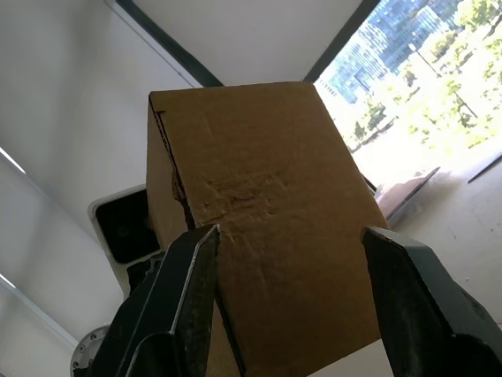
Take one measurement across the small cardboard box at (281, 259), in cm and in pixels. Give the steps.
True span ≈ 10.3 cm
Endpoints: (223, 87), (318, 369)
Span in pixels = √((318 - 223)² + (369 - 87)²) = 298 px
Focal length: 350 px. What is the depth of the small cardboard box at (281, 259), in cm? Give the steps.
Distance from the camera = focal length × true span / span in pixels = 350 × 10.3 / 298 = 12.1 cm
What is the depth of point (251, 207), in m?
0.116
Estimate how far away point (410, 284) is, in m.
0.072
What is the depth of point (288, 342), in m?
0.101
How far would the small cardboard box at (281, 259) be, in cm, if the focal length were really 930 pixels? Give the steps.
Distance from the camera = focal length × true span / span in pixels = 930 × 10.3 / 298 = 32.1 cm
